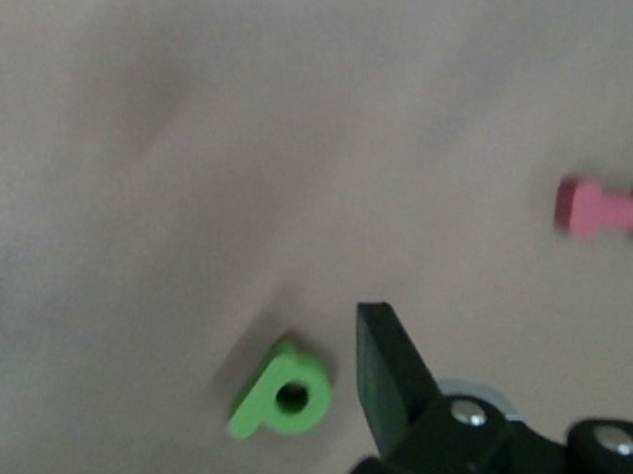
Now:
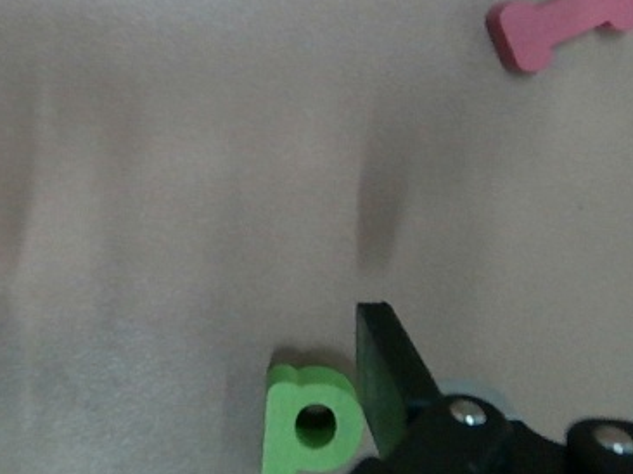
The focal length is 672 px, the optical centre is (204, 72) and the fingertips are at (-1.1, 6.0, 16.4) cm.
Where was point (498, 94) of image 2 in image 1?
[538, 236]
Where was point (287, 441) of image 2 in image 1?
[262, 406]
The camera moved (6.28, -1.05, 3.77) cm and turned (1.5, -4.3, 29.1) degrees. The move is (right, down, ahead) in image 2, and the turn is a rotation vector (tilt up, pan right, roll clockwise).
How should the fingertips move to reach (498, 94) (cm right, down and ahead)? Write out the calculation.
Same point in image 1: (538, 236)
Lens distortion: small
With the camera's turn undone = (538, 236) rotated by (-1.5, 4.3, -29.1) degrees = (648, 56)
Disparity in x = 648 - 498 = 150 px
Pixels from centre = 648 - 204 = 444 px
Depth = (focal length * move right - pixels from centre * move ahead) / disparity = (672 * 6.28 - 444 * 3.77) / 150 = (4220.16 - 1673.88) / 150 = 2546.28 / 150 = 17.0 cm
Right of the camera = (x - centre x) * depth / focal length = (498 - 204) * 17.0 / 672 = 7.4 cm
Down from the camera = (y - centre y) * depth / focal length = (94 - 72) * 17.0 / 672 = 0.6 cm
From the fingertips = (right, down, depth) - fingertips = (7.4, 0.6, 17.0) - (-1.1, 6.0, 16.4) = (8.5, -5.4, 0.6) cm
Is that point where the fingertips would close? no
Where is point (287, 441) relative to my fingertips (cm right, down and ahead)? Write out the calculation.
Same point in image 1: (262, 406)
Lens distortion: small
With the camera's turn undone = (262, 406) rotated by (-1.5, 4.3, -29.1) degrees = (477, 348)
Disparity in x = 477 - 287 = 190 px
Pixels from centre = 477 - 204 = 273 px
Depth = (focal length * move right - pixels from centre * move ahead) / disparity = (672 * 6.28 - 273 * 3.77) / 190 = (4220.16 - 1029.21) / 190 = 3190.95 / 190 = 16.8 cm
Right of the camera = (x - centre x) * depth / focal length = (287 - 204) * 16.8 / 672 = 2.1 cm
Down from the camera = (y - centre y) * depth / focal length = (441 - 72) * 16.8 / 672 = 9.2 cm
From the fingertips = (right, down, depth) - fingertips = (2.1, 9.2, 16.8) - (-1.1, 6.0, 16.4) = (3.2, 3.2, 0.4) cm
Is that point where the fingertips would close? no
